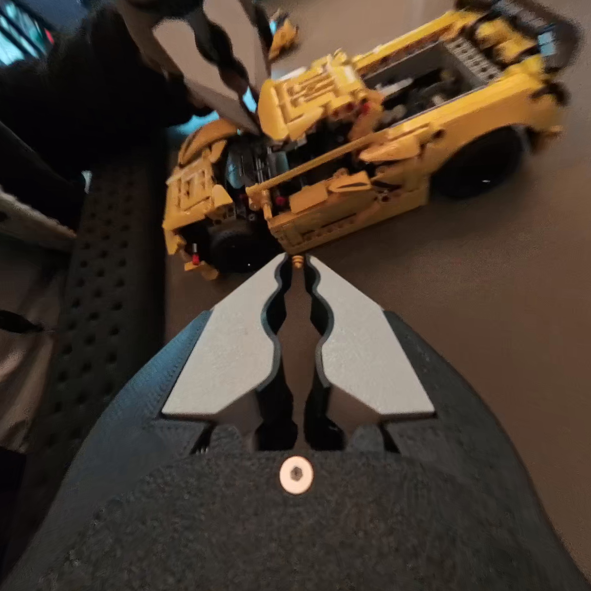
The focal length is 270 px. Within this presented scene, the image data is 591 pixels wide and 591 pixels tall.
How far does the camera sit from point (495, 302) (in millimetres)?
148

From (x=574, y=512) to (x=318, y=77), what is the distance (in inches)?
9.73

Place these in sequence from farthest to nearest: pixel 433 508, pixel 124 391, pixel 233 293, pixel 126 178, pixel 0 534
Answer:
pixel 126 178, pixel 0 534, pixel 233 293, pixel 124 391, pixel 433 508

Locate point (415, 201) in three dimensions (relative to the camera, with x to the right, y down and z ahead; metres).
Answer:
(0.079, -0.063, 0.177)

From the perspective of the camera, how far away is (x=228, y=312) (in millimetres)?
96

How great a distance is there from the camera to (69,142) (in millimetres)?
319

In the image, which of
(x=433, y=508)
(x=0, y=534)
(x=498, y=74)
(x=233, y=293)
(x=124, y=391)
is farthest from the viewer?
(x=0, y=534)

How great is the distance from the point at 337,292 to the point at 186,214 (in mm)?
146

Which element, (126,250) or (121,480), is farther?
(126,250)

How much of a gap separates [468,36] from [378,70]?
56mm

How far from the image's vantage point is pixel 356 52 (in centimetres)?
28.3

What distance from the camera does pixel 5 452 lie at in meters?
0.205

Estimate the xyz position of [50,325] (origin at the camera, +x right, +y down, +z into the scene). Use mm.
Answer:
(-265, 31, 304)

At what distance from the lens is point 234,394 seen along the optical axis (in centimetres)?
6.9

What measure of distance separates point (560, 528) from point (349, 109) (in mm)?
214

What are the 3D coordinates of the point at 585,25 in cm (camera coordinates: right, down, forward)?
(22.2, -20.8, 19.7)

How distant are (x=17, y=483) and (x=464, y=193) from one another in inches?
14.25

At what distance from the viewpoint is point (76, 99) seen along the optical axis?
0.940 feet

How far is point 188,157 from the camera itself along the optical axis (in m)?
0.220

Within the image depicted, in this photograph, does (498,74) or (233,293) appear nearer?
(233,293)

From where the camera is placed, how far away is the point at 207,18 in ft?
0.620

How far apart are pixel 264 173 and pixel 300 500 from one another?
18.2 centimetres

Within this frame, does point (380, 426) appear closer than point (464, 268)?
Yes
